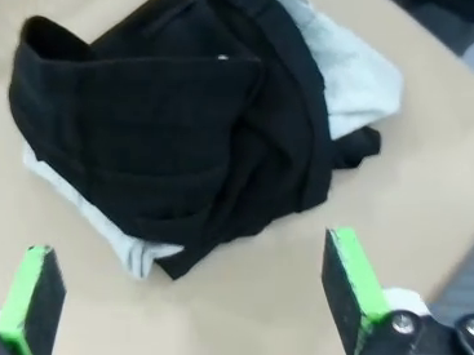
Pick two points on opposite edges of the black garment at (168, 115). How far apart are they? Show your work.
Actual span ≈ 21.8 cm
Opposite edges: (75, 186), (293, 22)
Apparent span = √((293 - 75)² + (186 - 22)²) = 273 px
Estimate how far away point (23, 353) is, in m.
0.095
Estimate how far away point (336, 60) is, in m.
0.416
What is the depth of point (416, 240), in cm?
41.6
